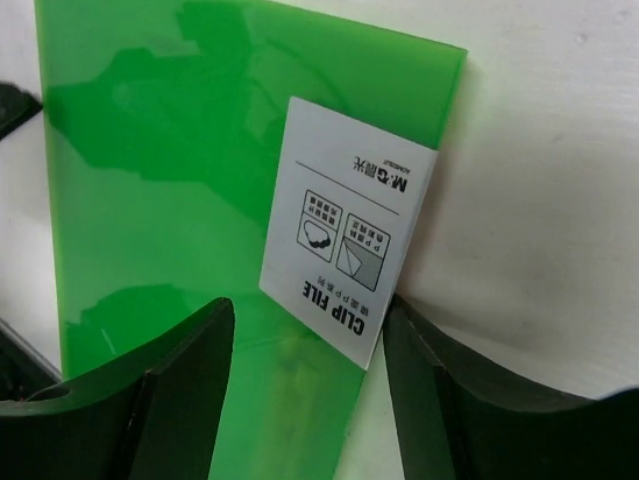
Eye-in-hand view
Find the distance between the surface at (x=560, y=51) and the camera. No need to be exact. Approx. 10 cm
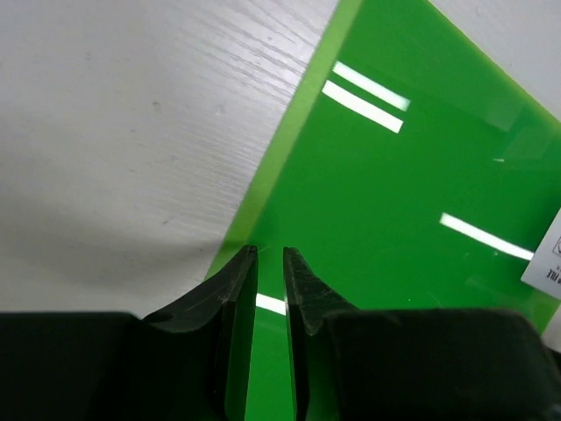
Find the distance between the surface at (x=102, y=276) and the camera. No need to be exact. Approx. 14 cm
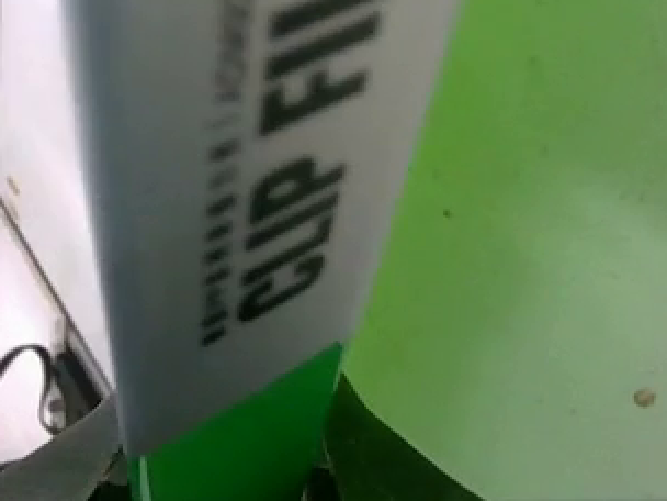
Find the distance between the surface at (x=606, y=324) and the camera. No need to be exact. Approx. 20 cm
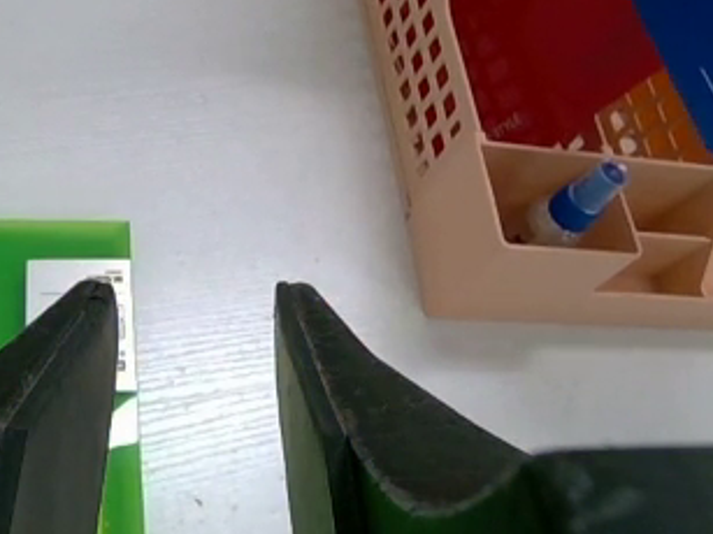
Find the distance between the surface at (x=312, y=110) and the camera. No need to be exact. Approx. 57 cm
